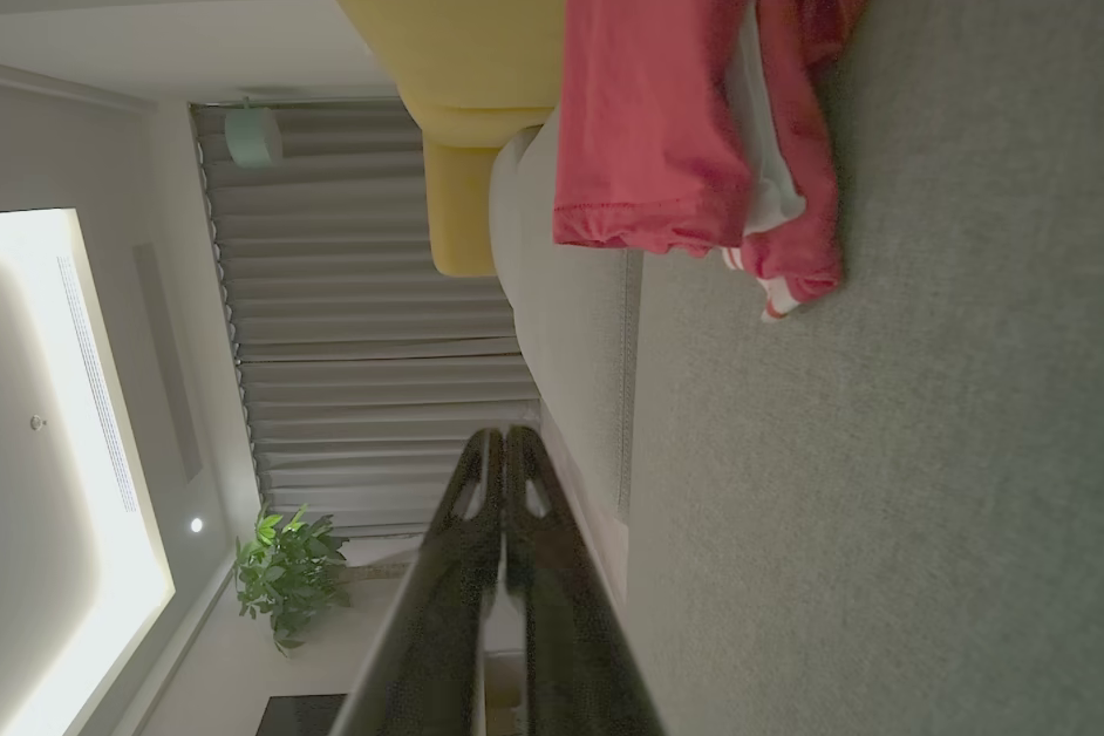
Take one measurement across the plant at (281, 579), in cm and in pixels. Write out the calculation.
True span ≈ 71.1 cm
Edges: (240, 613), (335, 537)
Apparent span = √((335 − 240)² + (613 − 537)²) = 122 px
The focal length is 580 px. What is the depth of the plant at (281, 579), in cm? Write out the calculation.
Depth = focal length × true span ÷ apparent span = 580 × 71.1 ÷ 122 = 338.0 cm
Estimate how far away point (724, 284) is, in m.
0.242
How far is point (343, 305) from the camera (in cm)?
370.0
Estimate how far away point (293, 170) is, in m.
3.410
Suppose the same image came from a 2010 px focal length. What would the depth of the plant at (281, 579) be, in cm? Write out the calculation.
Depth = focal length × true span ÷ apparent span = 2010 × 71.1 ÷ 122 = 1171.4 cm
